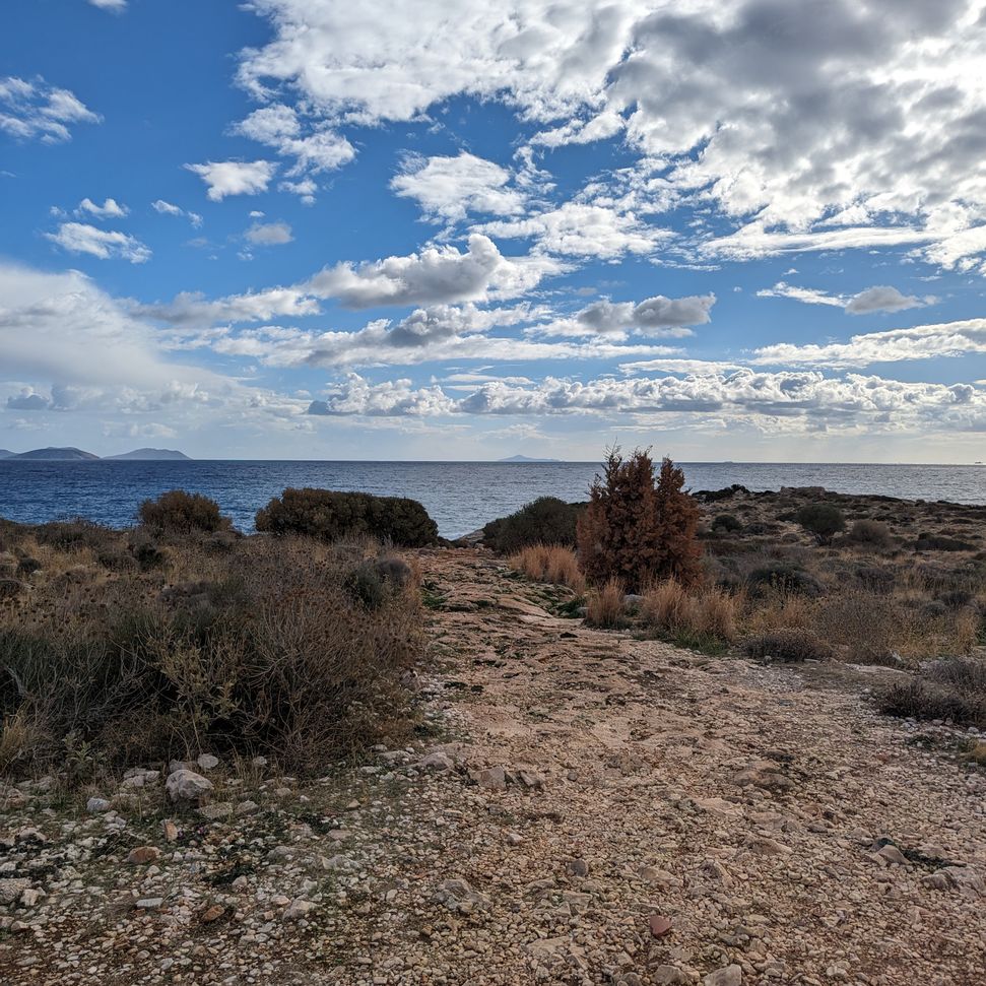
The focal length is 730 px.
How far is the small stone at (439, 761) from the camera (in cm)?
482.0
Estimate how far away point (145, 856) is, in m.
3.52
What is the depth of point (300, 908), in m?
3.13
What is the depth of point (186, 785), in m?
4.12
